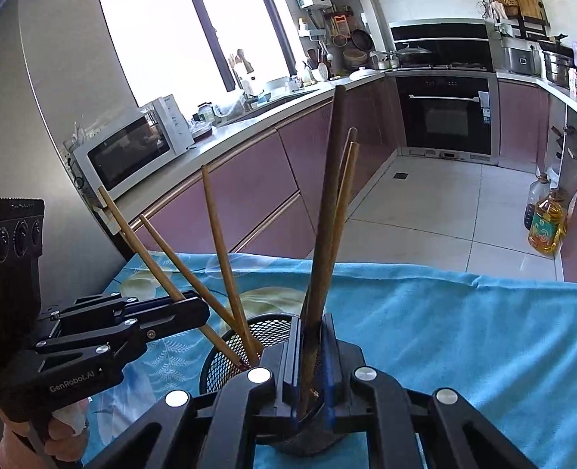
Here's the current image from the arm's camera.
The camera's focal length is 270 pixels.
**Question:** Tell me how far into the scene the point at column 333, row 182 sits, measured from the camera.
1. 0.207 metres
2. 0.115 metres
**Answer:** 2.

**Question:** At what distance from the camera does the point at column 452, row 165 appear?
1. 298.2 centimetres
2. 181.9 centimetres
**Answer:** 2.

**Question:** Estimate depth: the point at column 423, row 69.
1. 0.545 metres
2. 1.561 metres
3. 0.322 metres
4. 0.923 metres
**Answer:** 2.

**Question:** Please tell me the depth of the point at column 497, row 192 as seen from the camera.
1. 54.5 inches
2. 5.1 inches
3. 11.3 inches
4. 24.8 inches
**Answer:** 1.

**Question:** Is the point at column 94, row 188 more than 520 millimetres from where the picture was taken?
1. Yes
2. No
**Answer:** 1.

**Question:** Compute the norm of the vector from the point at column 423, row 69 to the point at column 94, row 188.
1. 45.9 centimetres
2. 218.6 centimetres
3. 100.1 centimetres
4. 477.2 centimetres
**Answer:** 2.

